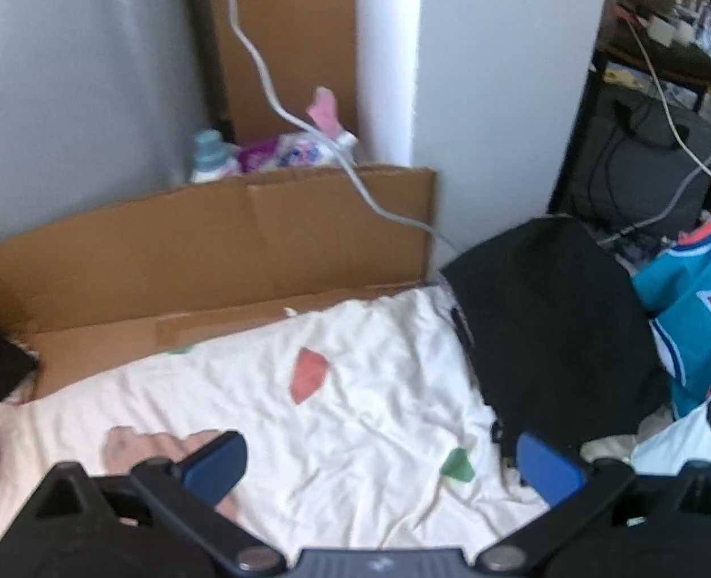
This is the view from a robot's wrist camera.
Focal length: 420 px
Determine whether the spot at <169, 32> is positioned farther from the camera than the spot at <691, 262>.
Options: Yes | No

Yes

Checking: how far is the spot at <331, 573> from my camera right now?
Options: 7.7 centimeters | 5.1 centimeters | 3.4 centimeters | 11.5 centimeters

5.1 centimeters

how about the spot at <549, 538>, is it farther than 3 centimeters from the camera
Options: No | Yes

Yes

Is the spot at <255, 410> out past 100 centimeters from the camera?
Options: Yes | No

No

Is distance camera to the spot at <655, 412> smaller than 22 centimeters?
Options: No | Yes

No

Can you tell how far the spot at <51, 438> is from the camera?
Options: 20.6 centimeters | 48.5 centimeters | 31.6 centimeters | 74.5 centimeters

48.5 centimeters

